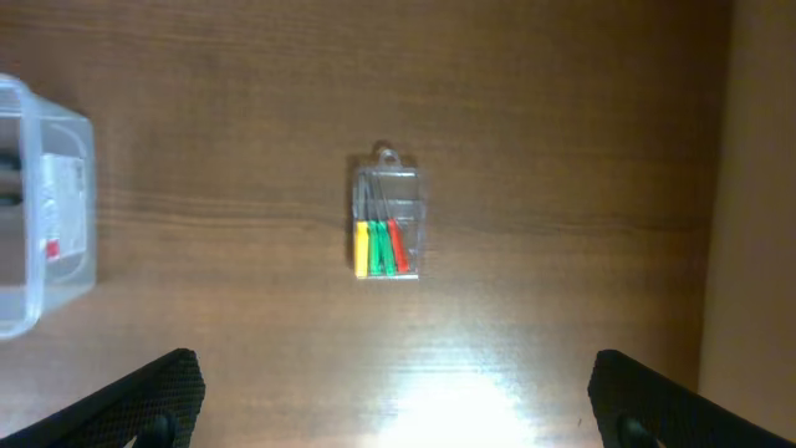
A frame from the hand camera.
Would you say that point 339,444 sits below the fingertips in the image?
Yes.
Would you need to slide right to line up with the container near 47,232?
No
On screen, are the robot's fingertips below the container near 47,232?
Yes.
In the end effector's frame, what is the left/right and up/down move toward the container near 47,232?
Left by 0.258 m; down by 0.058 m.
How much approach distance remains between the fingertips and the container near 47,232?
Approx. 0.193 m.
